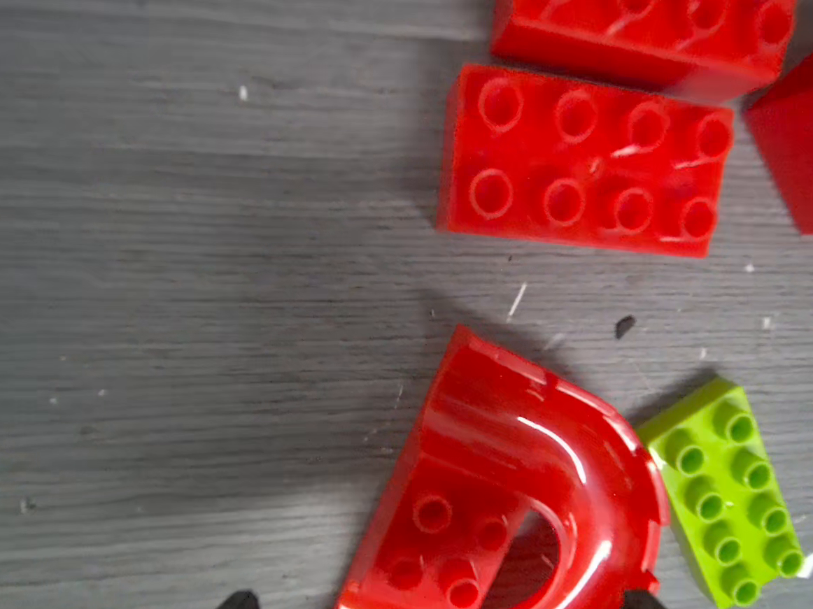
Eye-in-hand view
Prompt: Estimate the physical length of the studs-up red brick @ 574,163 from the picture. [millimetres]
Response: Roughly 65 mm.

